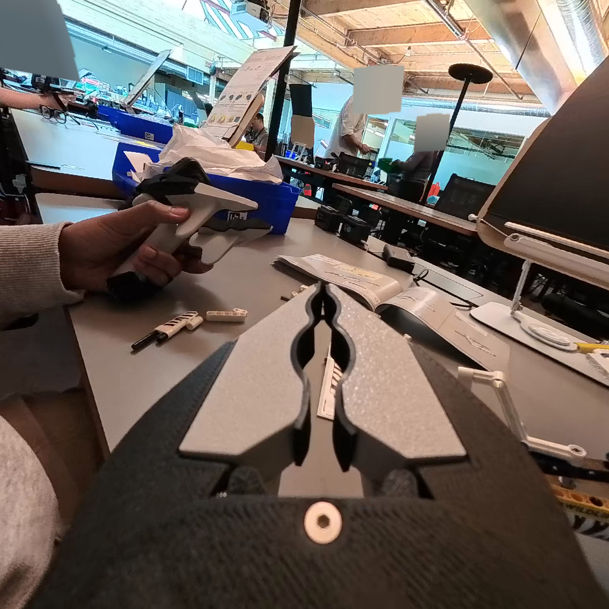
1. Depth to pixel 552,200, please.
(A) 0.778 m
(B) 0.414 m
B
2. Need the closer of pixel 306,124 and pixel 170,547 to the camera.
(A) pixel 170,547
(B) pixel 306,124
A
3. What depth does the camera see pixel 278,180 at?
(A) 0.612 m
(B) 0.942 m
A
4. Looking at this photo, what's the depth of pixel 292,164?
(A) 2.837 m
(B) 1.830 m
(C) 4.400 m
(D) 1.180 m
A
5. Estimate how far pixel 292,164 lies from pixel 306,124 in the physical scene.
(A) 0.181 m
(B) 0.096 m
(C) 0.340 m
C
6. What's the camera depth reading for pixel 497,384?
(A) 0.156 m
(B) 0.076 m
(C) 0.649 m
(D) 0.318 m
A
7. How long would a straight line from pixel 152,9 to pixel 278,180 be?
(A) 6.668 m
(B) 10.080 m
A
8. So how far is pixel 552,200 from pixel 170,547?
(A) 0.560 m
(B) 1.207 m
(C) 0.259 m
A
